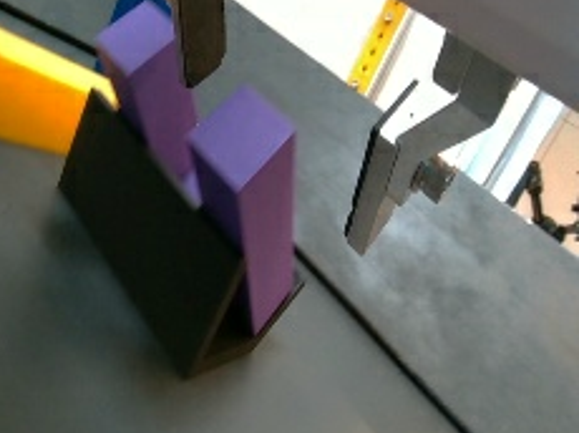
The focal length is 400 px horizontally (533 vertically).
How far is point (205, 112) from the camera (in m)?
0.494
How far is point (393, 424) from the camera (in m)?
0.259
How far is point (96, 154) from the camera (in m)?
0.207
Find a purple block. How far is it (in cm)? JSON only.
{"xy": [245, 154], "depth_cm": 14.4}
